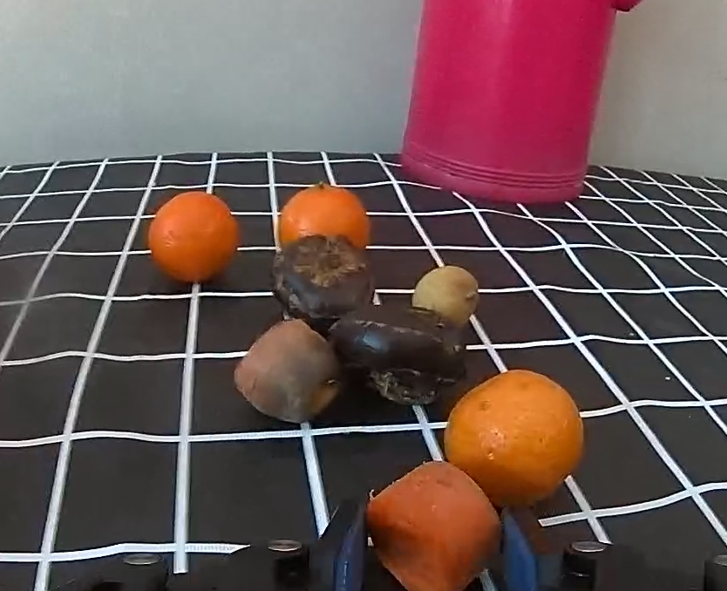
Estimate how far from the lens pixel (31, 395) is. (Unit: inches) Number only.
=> 8.1
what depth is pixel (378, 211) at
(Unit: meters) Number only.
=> 0.375
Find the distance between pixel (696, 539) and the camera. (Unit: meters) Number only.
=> 0.165
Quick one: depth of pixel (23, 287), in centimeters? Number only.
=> 27.1
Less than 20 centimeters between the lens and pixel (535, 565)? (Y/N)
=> Y
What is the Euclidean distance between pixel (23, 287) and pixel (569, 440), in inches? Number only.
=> 9.5
